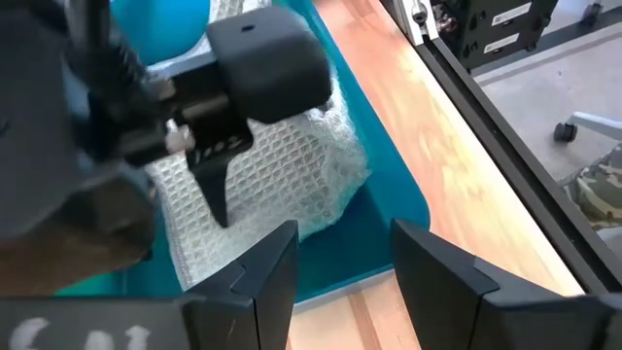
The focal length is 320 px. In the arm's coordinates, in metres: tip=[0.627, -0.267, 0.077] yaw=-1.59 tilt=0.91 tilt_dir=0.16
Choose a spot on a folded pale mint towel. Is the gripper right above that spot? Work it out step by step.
Folded pale mint towel: at (292, 175)
Spot straight below the gripper: (361, 274)
Error right in the image ≈ -0.037 m
Error up in the image ≈ 0.059 m
Image right, in the arm's axes = (cos(yaw), sin(yaw)) = (cos(-1.59), sin(-1.59)) = (-0.019, -1.000)
Image up, in the arm's axes = (-sin(yaw), cos(yaw)) = (1.000, -0.019)
Move = error right × image right + error up × image up = -0.037 × (-0.019, -1.000) + 0.059 × (1.000, -0.019) = (0.060, 0.036) m
Goal = tip + move = (0.627, -0.267) + (0.060, 0.036) = (0.687, -0.231) m
Length of the move = √(0.060² + 0.036²) = 0.070 m
Lined up (within 0.02 m)? 0.070 ≥ 0.02, so no
